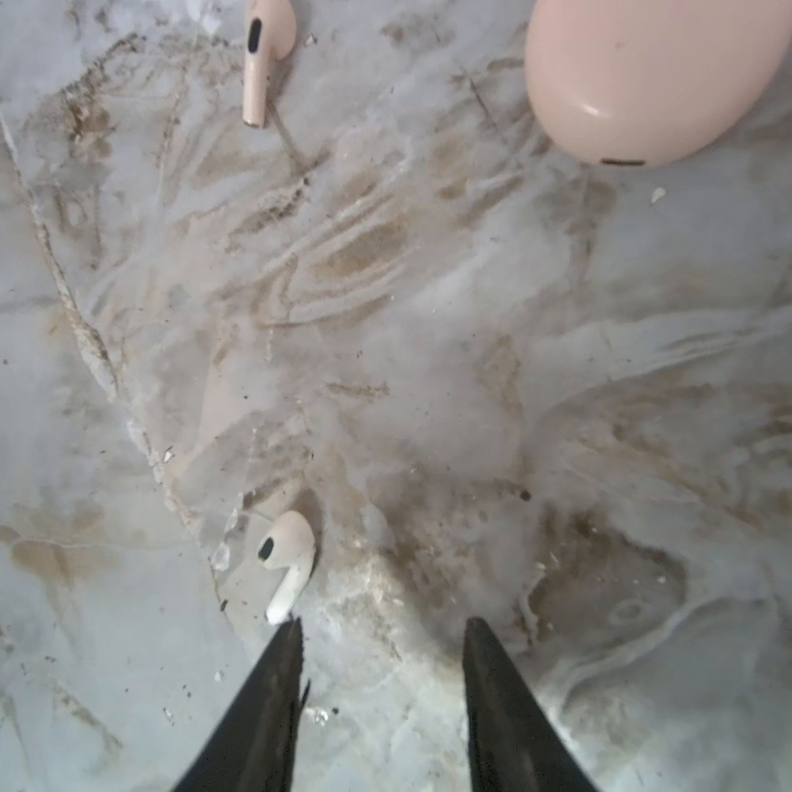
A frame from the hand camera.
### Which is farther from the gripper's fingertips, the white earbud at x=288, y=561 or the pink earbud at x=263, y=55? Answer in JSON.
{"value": "pink earbud"}

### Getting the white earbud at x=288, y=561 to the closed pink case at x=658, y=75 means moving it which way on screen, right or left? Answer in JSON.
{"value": "right"}

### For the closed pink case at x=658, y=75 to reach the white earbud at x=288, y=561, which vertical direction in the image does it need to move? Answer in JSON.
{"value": "down"}

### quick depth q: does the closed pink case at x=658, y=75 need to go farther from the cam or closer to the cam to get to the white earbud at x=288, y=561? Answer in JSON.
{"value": "farther"}

